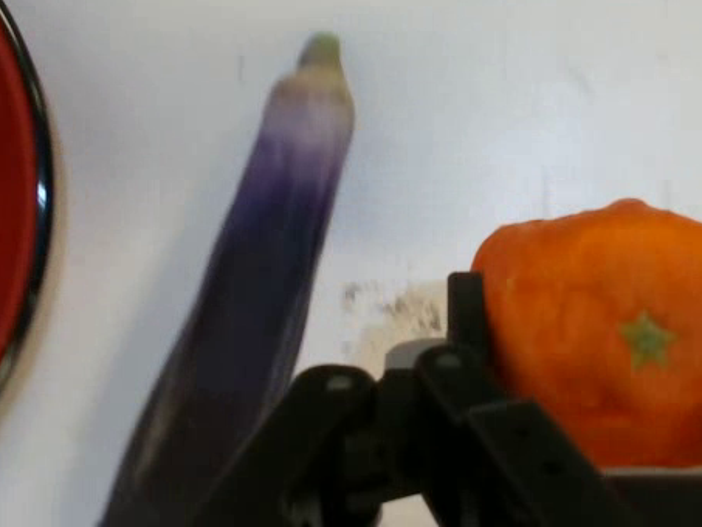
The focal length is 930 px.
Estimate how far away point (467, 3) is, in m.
0.335
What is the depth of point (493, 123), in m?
0.328
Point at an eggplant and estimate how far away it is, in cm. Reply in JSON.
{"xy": [227, 371], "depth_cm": 27.1}
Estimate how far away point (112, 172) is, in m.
0.320
